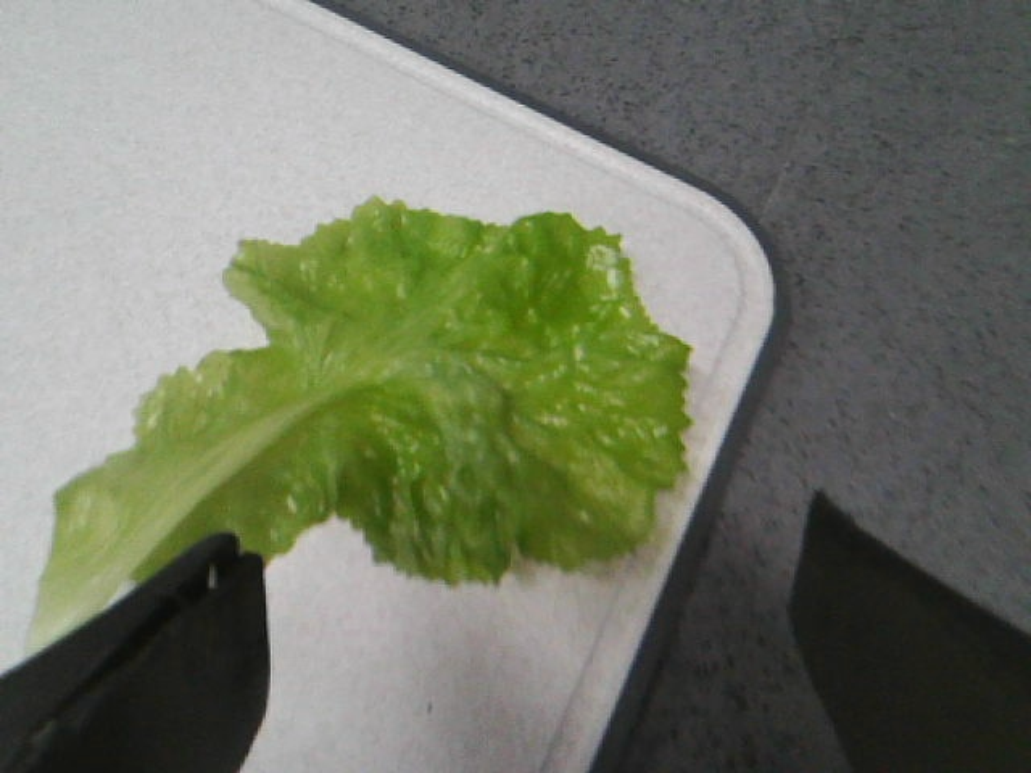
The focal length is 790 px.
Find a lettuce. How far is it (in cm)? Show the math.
Position in the image: (463, 387)
Edges: (136, 433), (687, 353)
Apparent span = sqrt((687 - 136)**2 + (433 - 353)**2) = 557 px
Actual span ~ 14.1 cm
Distance = focal length * actual span / apparent span = 790 * 14.1 / 557 = 20.0 cm
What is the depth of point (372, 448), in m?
0.198
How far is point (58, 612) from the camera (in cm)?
17.3
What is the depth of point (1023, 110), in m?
0.306
